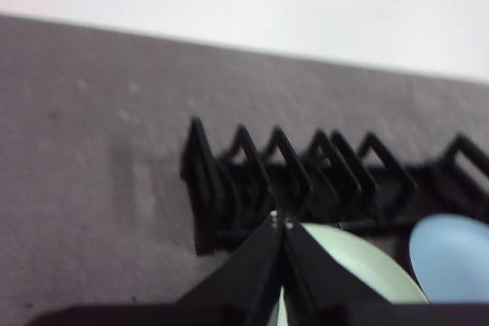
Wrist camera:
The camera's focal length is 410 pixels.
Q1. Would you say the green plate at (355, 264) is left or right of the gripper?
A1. right

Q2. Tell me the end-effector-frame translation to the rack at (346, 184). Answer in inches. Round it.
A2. right by 3, down by 5, forward by 10

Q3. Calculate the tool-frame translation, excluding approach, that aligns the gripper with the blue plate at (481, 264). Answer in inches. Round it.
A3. right by 9, down by 9

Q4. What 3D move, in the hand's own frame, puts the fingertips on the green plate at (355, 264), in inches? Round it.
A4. right by 3, down by 8, forward by 9

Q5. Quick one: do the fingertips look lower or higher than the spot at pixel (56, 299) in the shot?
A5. higher

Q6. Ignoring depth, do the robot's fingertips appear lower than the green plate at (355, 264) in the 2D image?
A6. no

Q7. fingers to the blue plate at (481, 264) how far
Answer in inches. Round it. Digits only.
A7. 17

